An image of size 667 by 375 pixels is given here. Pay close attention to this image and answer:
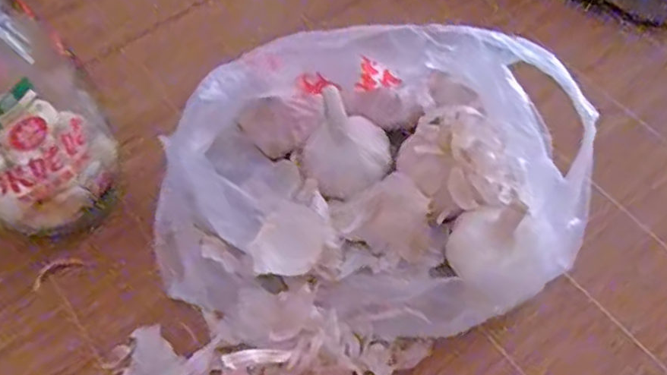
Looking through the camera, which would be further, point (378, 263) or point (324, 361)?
point (378, 263)

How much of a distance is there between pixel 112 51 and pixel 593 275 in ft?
1.648

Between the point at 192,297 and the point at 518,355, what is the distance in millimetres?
188

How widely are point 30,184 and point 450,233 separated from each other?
0.226m

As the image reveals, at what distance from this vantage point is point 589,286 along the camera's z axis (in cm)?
34.1

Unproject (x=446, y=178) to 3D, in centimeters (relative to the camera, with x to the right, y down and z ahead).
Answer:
(6.5, -0.4, 34.6)

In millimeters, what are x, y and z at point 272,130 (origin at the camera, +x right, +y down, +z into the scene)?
(-38, -35, 396)

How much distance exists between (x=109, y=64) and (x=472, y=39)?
0.439m

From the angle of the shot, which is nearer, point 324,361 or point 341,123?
point 324,361

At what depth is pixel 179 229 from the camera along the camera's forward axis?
36.8 cm

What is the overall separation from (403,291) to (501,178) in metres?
0.084

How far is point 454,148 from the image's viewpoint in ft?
1.138

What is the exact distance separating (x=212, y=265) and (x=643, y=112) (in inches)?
11.90

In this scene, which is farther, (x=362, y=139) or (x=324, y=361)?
(x=362, y=139)

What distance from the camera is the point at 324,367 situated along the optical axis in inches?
12.14

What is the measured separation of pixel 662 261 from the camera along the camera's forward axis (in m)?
0.347

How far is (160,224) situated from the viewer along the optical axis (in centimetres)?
36.5

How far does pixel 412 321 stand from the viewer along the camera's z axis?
1.098 feet

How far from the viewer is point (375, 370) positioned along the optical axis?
31.6 centimetres

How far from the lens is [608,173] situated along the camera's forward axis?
377 millimetres

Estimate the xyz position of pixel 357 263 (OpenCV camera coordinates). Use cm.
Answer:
(1.4, 4.4, 34.7)
